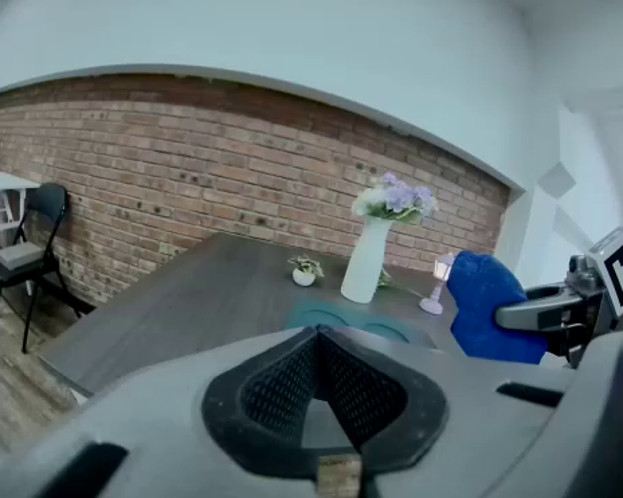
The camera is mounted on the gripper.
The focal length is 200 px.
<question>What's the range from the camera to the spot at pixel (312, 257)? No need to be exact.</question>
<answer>Maybe 33 inches.</answer>
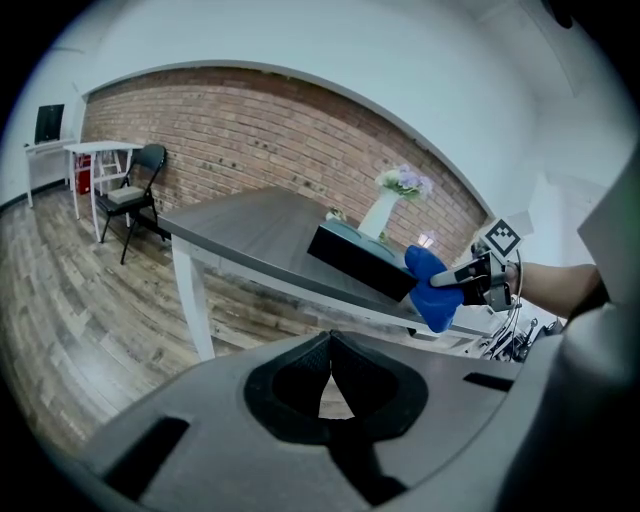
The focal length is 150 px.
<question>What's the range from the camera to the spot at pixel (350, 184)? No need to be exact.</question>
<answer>Maybe 35 inches.</answer>
